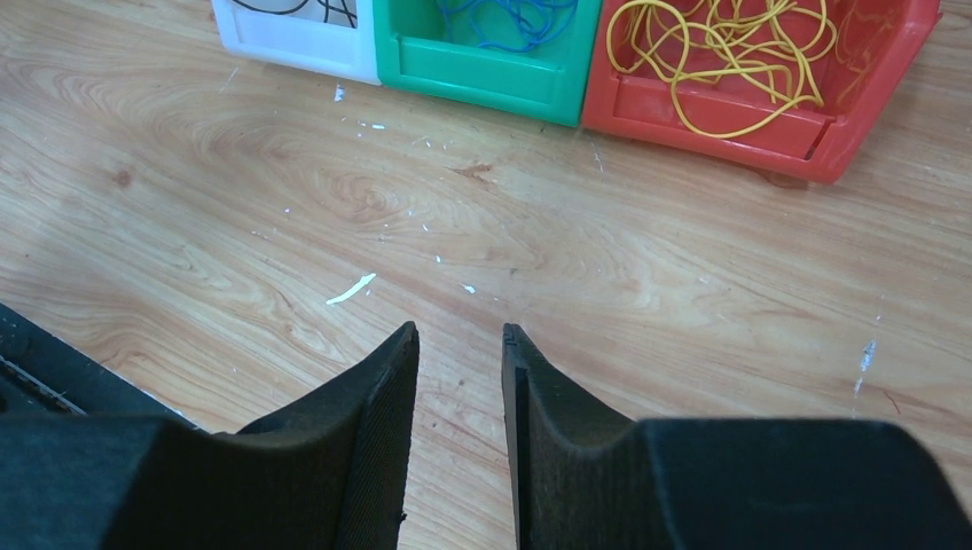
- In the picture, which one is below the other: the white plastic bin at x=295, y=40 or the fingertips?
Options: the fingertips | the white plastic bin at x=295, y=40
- the fingertips
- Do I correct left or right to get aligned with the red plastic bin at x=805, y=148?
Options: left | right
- right
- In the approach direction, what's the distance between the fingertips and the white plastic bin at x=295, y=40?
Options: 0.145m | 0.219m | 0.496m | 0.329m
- 0.219m
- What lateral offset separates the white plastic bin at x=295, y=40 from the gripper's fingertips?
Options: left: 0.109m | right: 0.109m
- left: 0.109m
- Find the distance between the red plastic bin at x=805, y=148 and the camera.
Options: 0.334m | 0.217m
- 0.217m
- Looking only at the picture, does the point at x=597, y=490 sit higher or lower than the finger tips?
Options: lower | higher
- lower
